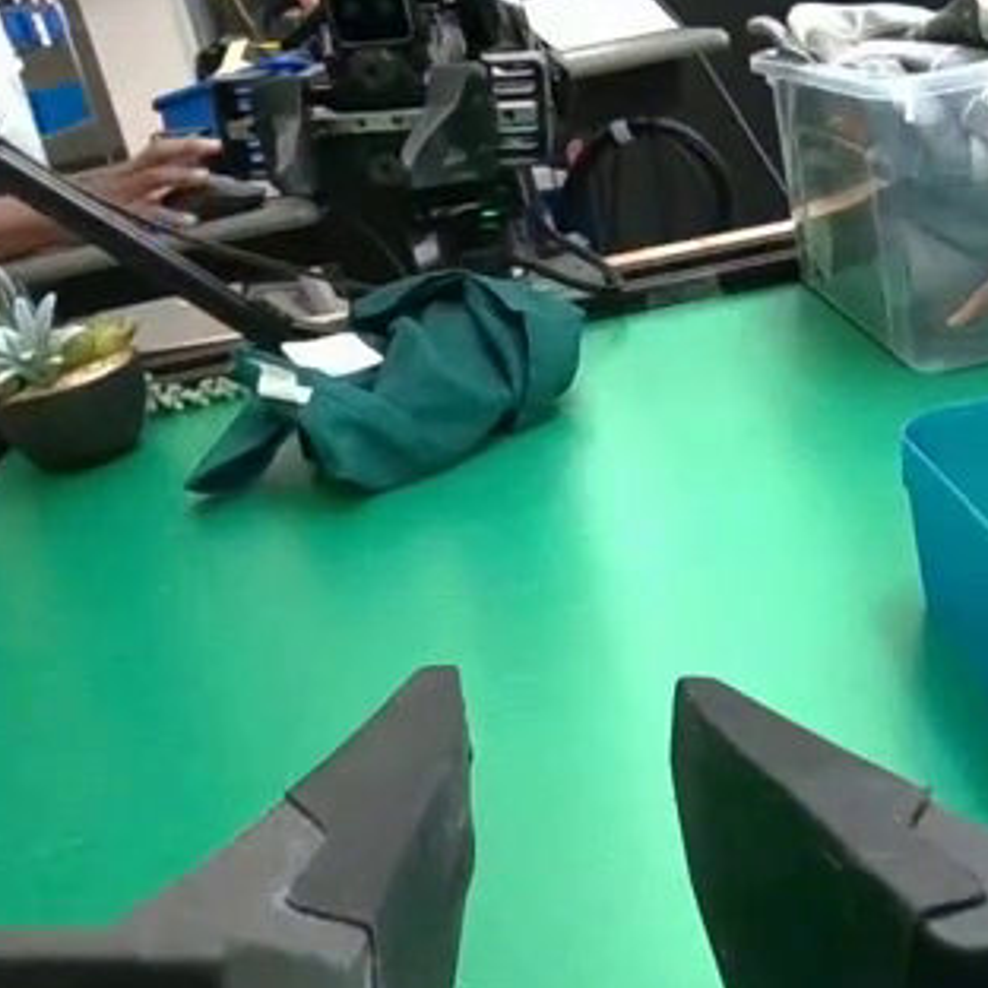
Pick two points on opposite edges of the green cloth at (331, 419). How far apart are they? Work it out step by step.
Real size ≈ 23.5 cm
Endpoints: (194, 490), (566, 299)
Size in pixels = sqrt((566 - 194)^2 + (490 - 299)^2) = 418 px
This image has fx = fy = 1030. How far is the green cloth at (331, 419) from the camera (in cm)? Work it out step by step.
Distance = focal length * real size / size in pixels = 1030 * 23.5 / 418 = 57.9 cm
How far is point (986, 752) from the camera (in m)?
0.30
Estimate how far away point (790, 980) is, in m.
0.07
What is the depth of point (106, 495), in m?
0.62
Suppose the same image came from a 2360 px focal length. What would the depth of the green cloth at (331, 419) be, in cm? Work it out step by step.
Distance = focal length * real size / size in pixels = 2360 * 23.5 / 418 = 132.7 cm
